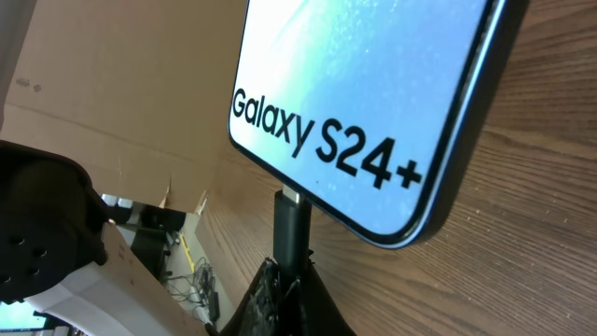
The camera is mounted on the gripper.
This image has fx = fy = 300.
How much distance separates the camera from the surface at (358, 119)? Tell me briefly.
The camera is 5.5 centimeters from the surface at (358, 119).
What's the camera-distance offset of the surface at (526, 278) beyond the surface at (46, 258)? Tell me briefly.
6.3 centimeters.
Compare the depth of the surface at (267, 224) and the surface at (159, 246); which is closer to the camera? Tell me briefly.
It looks like the surface at (267, 224) is nearer.
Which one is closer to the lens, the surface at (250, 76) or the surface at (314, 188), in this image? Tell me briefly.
I'd say the surface at (314, 188).
